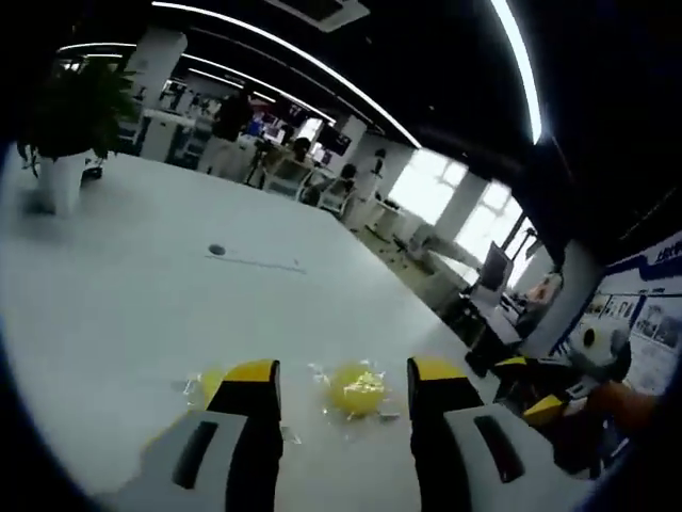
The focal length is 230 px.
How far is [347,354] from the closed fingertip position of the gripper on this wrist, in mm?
298

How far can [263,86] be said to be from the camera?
14.305 ft

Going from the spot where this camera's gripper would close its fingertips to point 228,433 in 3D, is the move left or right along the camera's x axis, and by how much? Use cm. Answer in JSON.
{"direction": "left", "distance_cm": 3.3}

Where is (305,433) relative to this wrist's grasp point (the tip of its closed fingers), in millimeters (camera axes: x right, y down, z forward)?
(-47, 172, 91)

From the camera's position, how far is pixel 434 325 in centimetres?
68.8

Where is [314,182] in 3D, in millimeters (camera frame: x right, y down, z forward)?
(-484, -1169, 3479)

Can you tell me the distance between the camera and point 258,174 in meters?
2.976

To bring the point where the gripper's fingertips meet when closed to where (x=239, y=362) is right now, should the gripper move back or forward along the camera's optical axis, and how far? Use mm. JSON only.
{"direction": "forward", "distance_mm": 137}

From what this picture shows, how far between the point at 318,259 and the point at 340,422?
18.98 inches

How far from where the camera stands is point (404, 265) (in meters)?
4.285

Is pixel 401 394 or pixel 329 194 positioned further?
pixel 329 194

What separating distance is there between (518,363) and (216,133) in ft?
9.794

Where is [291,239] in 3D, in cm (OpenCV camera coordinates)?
(-17.1, -5.2, 70.6)

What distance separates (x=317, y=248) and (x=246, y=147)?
258.9 centimetres

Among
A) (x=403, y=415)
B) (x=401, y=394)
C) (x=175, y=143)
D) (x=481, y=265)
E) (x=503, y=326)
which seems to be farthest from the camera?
(x=481, y=265)

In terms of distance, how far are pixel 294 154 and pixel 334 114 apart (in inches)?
189.88

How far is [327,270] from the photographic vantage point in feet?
2.121

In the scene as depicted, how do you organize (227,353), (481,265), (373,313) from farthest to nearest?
(481,265) → (373,313) → (227,353)

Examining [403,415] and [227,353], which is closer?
[227,353]

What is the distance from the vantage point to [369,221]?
494.7cm

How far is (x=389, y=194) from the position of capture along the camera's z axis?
5.727 meters

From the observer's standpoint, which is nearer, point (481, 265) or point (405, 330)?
point (405, 330)

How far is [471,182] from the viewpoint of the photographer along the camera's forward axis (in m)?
4.416

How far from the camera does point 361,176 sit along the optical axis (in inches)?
139.75

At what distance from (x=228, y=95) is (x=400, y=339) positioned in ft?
20.854

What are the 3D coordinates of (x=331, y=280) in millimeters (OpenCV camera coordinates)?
(-36, 65, 612)

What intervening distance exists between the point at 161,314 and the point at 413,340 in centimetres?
55.8
